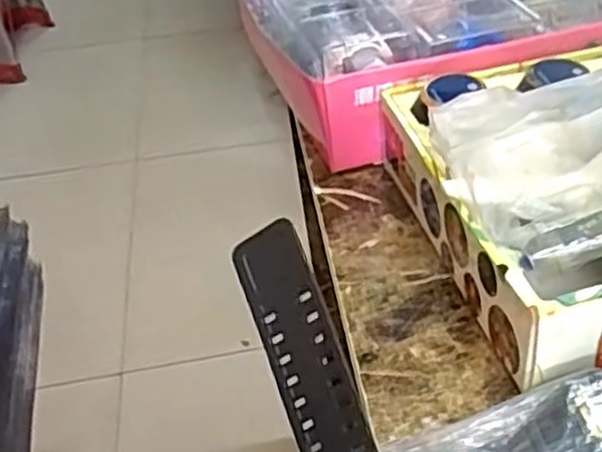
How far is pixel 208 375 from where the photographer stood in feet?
5.050

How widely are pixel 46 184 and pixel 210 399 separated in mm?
883

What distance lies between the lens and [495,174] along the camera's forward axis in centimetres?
42.3

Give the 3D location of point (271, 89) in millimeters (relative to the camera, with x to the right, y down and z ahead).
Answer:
(-80, -403, 2372)

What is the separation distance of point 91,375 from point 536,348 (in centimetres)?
130.8

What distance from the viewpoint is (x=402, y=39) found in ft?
1.829

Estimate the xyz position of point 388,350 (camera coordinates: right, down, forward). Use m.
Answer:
(0.050, 0.072, 0.437)

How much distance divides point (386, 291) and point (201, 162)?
177.0 cm

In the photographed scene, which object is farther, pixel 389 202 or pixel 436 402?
pixel 389 202

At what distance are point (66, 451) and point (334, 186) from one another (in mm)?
1088

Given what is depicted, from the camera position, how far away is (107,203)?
6.885ft

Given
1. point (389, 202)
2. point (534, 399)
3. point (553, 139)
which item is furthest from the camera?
point (389, 202)

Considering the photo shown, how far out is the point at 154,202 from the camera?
209.9cm

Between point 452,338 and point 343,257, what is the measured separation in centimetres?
10.5

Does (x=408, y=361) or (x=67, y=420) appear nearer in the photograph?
(x=408, y=361)

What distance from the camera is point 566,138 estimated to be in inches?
17.84

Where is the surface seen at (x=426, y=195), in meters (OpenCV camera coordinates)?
(0.083, -0.020, 0.505)

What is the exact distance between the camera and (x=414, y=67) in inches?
21.50

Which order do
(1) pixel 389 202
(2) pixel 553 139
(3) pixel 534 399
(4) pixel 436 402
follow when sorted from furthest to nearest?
(1) pixel 389 202 > (2) pixel 553 139 > (4) pixel 436 402 > (3) pixel 534 399

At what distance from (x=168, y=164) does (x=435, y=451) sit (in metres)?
1.911

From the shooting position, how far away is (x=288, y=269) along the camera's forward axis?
220mm

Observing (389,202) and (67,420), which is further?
(67,420)

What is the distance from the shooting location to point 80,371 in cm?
154.9
